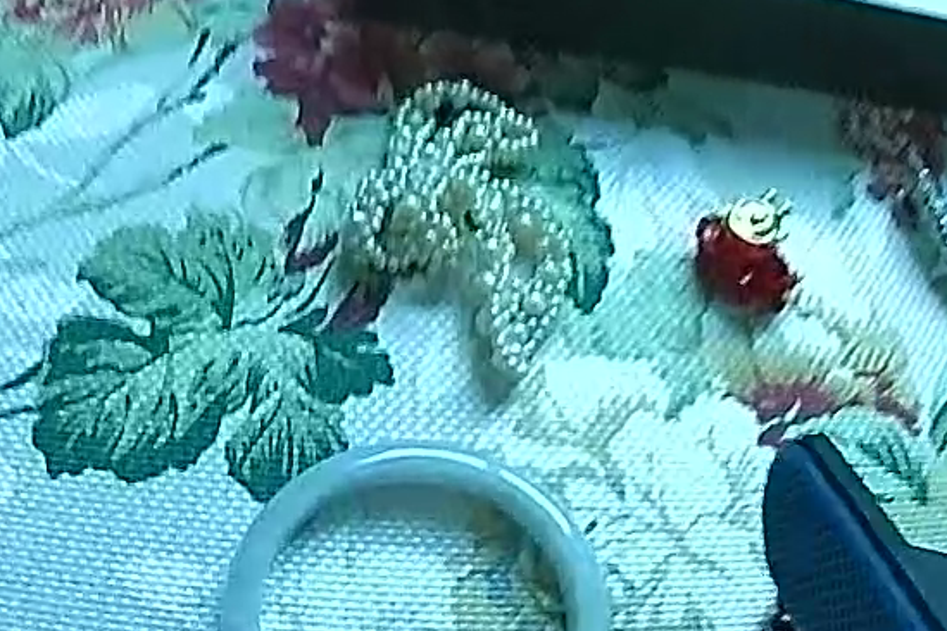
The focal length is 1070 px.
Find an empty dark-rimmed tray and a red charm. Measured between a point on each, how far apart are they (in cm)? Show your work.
Empty dark-rimmed tray: at (823, 49), depth ≈ 25.7 cm
Red charm: at (746, 256), depth ≈ 22.4 cm
Offset across the image ≈ 6.1 cm
Depth offset = 25.7 − 22.4 = 3.3 cm
Straight-line distance = √(offset across the image² + depth offset²) = √(6.1² + 3.3²) = 6.9 cm
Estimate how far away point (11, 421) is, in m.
0.200
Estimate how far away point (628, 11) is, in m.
0.257
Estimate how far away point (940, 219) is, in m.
0.235
